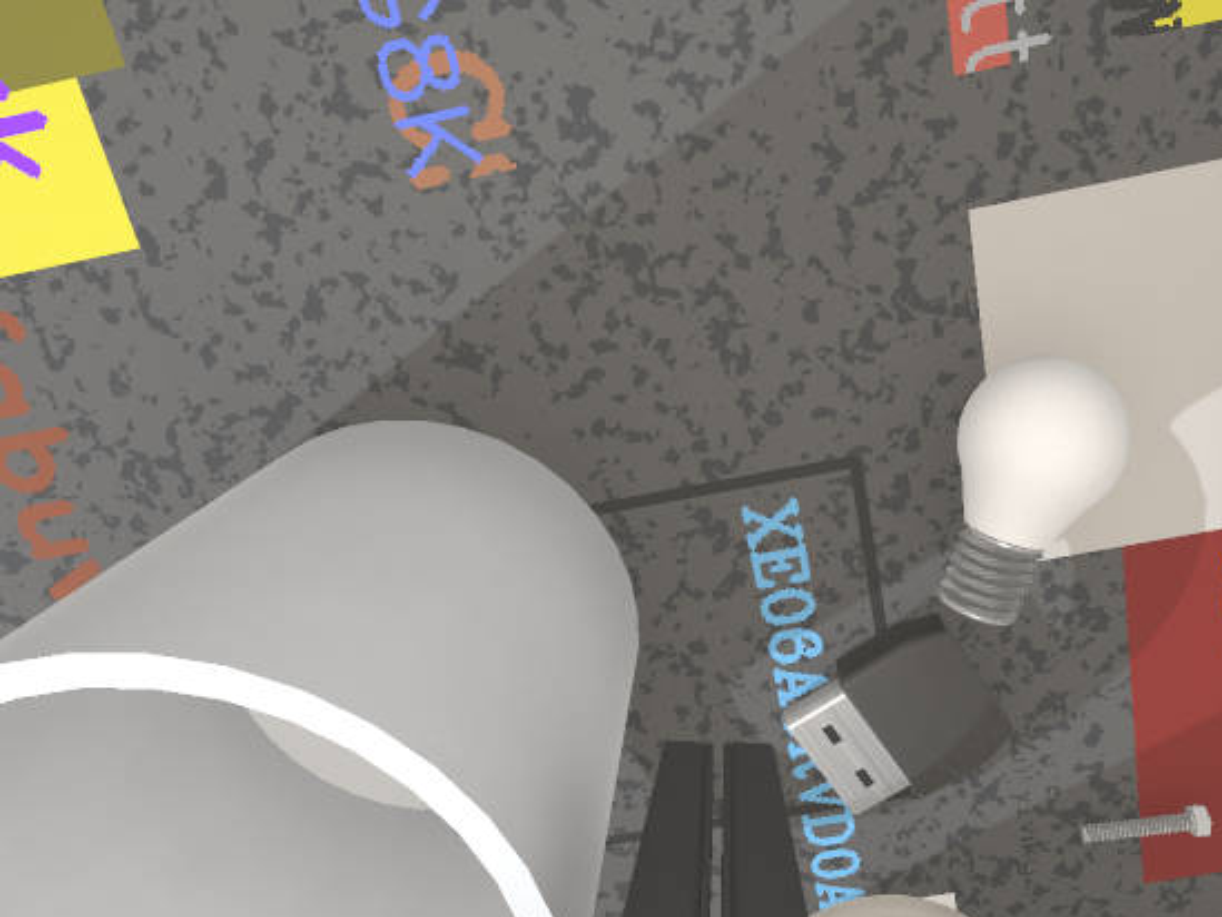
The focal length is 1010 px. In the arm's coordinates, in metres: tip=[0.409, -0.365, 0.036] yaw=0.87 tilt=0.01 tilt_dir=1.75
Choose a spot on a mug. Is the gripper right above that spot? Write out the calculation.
Mug: pixel (277, 833)
Going straight down, the gripper lands at: (718, 584)
Gap right in the picture ≈ -0.065 m
Gap up in the picture ≈ -0.034 m
Picture right, in the arm's axes = (cos(yaw), sin(yaw)) = (cos(0.87), sin(0.87)) = (0.645, 0.764)
Picture up, in the arm's axes = (-sin(yaw), cos(yaw)) = (-0.764, 0.645)
Move = gap right × picture right + gap up × picture up = -0.065 × (0.645, 0.764) + (-0.034) × (-0.764, 0.645) = (-0.016, -0.072) m
New position = tip + move = (0.409, -0.365) + (-0.016, -0.072) = (0.393, -0.437) m
Length of the move = √((-0.016)² + (-0.072)²) = 0.074 m
Lined up (within 0.02 m)? 0.074 ≥ 0.02, so no
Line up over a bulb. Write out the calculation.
Bulb: pixel (1029, 475)
Going straight down, the gripper lands at: (718, 584)
Gap right in the picture ≈ 0.039 m
Gap up in the picture ≈ 0.024 m
Picture right, in the arm's axes = (cos(yaw), sin(yaw)) = (cos(0.87), sin(0.87)) = (0.645, 0.764)
Picture up, in the arm's axes = (-sin(yaw), cos(yaw)) = (-0.764, 0.645)
Move = gap right × picture right + gap up × picture up = 0.039 × (0.645, 0.764) + 0.024 × (-0.764, 0.645) = (0.007, 0.045) m
New position = tip + move = (0.409, -0.365) + (0.007, 0.045) = (0.416, -0.320) m
Length of the move = √(0.007² + 0.045²) = 0.046 m
Lined up before moving (within 0.02 m)? 0.046 ≥ 0.02, so no
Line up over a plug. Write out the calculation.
Plug: pixel (900, 715)
Going straight down, the gripper lands at: (718, 584)
Gap right in the picture ≈ 0.028 m
Gap up in the picture ≈ -0.018 m
Picture right, in the arm's axes = (cos(yaw), sin(yaw)) = (cos(0.87), sin(0.87)) = (0.645, 0.764)
Picture up, in the arm's axes = (-sin(yaw), cos(yaw)) = (-0.764, 0.645)
Move = gap right × picture right + gap up × picture up = 0.028 × (0.645, 0.764) + (-0.018) × (-0.764, 0.645) = (0.032, 0.010) m
New position = tip + move = (0.409, -0.365) + (0.032, 0.010) = (0.441, -0.355) m
Length of the move = √(0.032² + 0.010²) = 0.034 m
Lined up before moving (within 0.02 m)? 0.034 ≥ 0.02, so no
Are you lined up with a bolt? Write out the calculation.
Bolt: pixel (1151, 826)
Going straight down, the gripper lands at: (718, 584)
Gap right in the picture ≈ 0.072 m
Gap up in the picture ≈ -0.041 m
Picture right, in the arm's axes = (cos(yaw), sin(yaw)) = (cos(0.87), sin(0.87)) = (0.645, 0.764)
Picture up, in the arm's axes = (-sin(yaw), cos(yaw)) = (-0.764, 0.645)
Move = gap right × picture right + gap up × picture up = 0.072 × (0.645, 0.764) + (-0.041) × (-0.764, 0.645) = (0.078, 0.029) m
New position = tip + move = (0.409, -0.365) + (0.078, 0.029) = (0.487, -0.336) m
Length of the move = √(0.078² + 0.029²) = 0.083 m
Lined up (within 0.02 m)? 0.083 ≥ 0.02, so no
